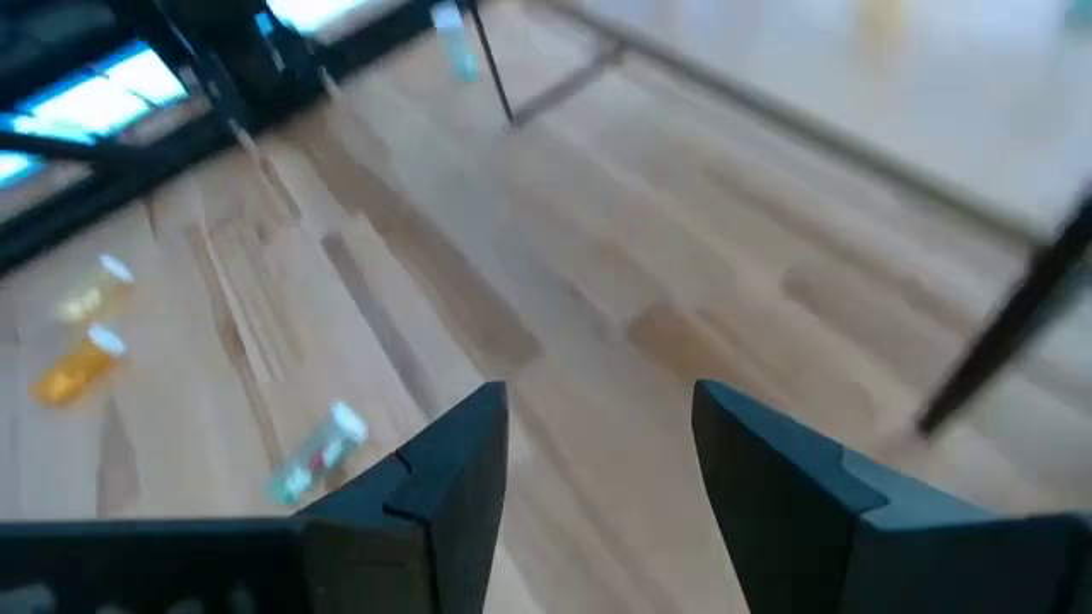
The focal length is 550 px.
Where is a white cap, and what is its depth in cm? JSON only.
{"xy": [350, 423], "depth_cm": 33.8}
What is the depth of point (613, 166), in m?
0.447
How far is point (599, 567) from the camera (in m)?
0.279
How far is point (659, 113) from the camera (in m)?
0.472
